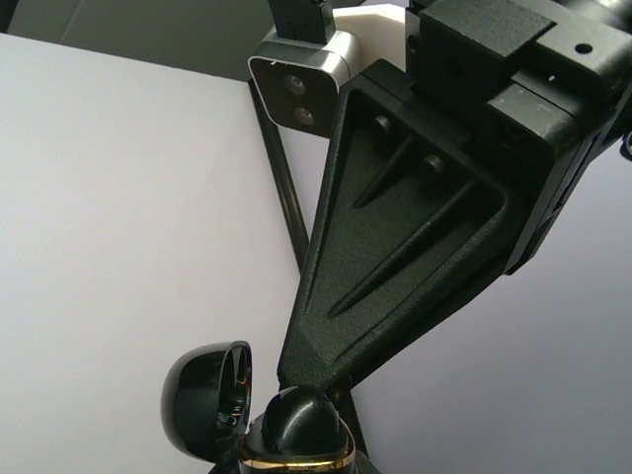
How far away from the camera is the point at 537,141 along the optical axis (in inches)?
3.64

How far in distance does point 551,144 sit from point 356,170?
49 millimetres

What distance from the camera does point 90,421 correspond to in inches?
21.50

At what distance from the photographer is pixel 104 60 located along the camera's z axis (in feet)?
2.342

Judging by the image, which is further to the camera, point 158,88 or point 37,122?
point 158,88

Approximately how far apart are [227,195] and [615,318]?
660 mm

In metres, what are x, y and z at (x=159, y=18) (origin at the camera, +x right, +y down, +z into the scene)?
(-0.761, -1.062, 2.045)

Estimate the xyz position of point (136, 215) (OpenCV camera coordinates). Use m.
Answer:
(-0.291, -0.034, 0.682)

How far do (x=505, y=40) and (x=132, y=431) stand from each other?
0.654m

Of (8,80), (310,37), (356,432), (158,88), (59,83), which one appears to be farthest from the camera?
(356,432)

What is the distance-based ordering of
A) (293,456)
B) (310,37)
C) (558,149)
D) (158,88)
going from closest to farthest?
(293,456) → (558,149) → (310,37) → (158,88)

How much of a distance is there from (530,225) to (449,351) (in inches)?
27.49

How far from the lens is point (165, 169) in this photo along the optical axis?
2.456 ft

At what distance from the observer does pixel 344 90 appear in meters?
0.127

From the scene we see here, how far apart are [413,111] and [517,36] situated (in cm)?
3.0

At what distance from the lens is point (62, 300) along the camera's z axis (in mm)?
562

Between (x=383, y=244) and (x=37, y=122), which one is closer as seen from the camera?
(x=383, y=244)

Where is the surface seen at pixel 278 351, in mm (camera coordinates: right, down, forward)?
(-73, 221, 830)

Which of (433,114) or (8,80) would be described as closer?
(433,114)

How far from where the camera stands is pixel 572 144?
0.092 meters

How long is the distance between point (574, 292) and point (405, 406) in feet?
1.228

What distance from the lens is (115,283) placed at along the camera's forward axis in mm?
623

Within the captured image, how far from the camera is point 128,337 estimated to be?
24.29 inches
